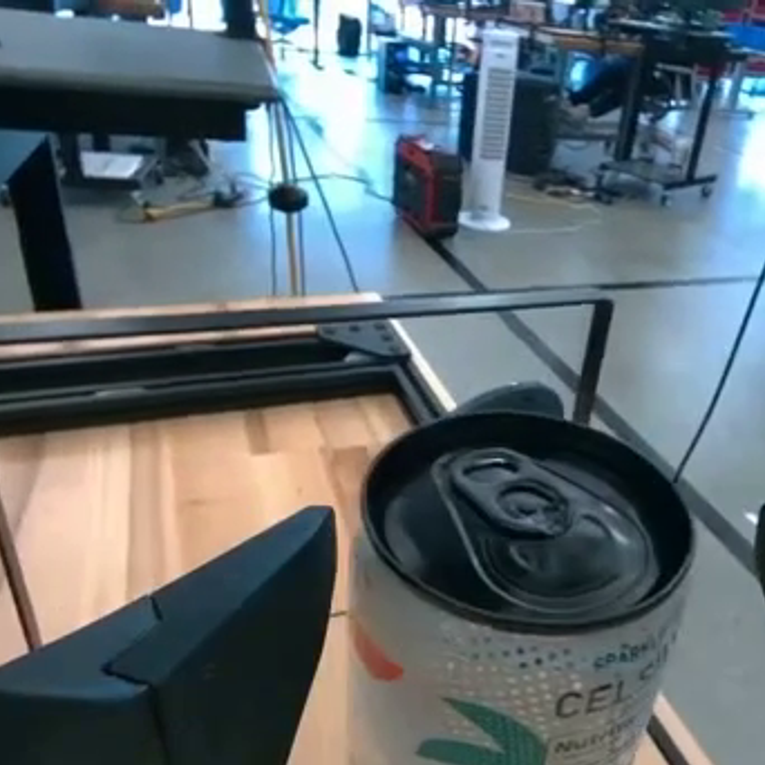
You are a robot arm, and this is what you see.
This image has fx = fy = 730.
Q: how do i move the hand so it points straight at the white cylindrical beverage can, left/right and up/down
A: Left 0.2 inches, down 0.2 inches.
